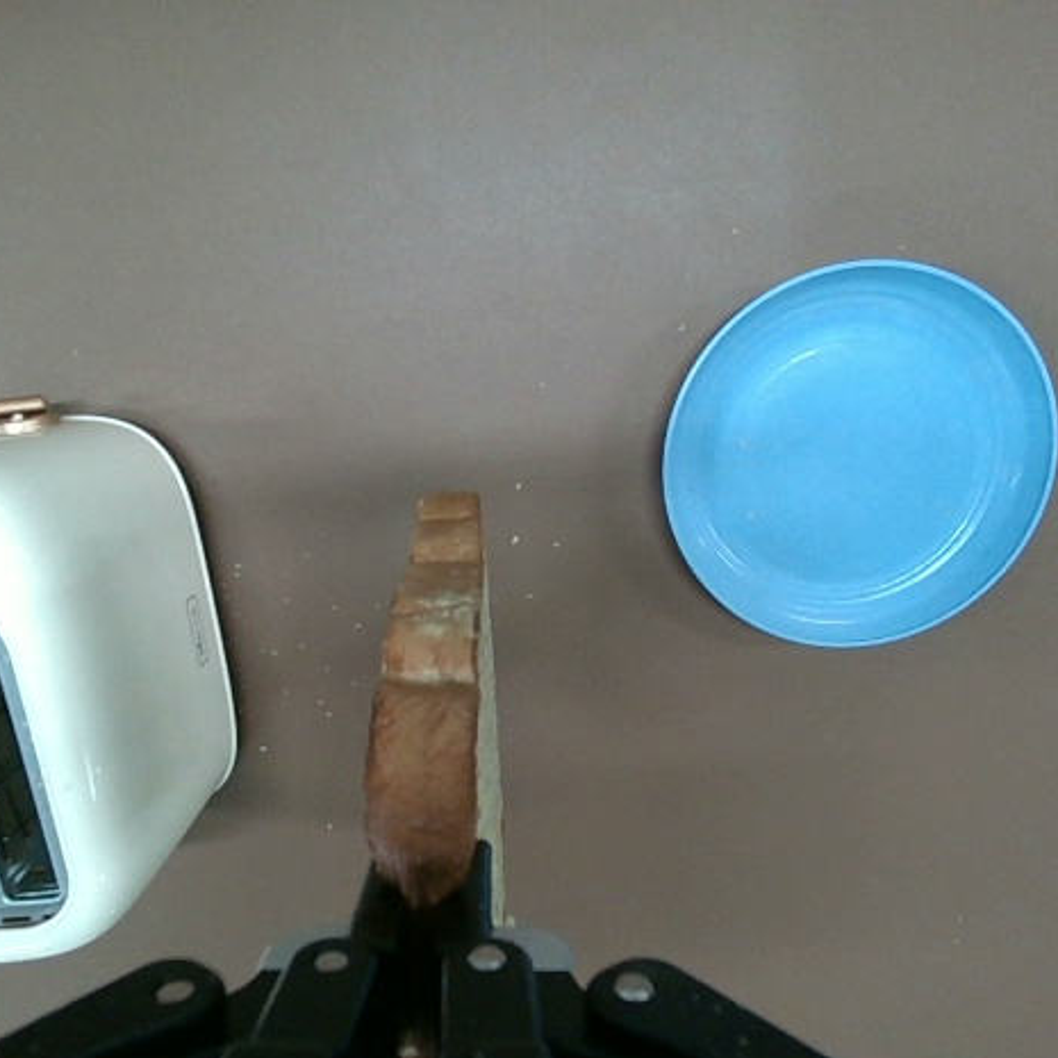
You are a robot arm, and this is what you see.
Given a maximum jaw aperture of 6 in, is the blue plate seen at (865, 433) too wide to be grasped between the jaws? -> yes
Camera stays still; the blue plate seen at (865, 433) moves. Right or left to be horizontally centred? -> left
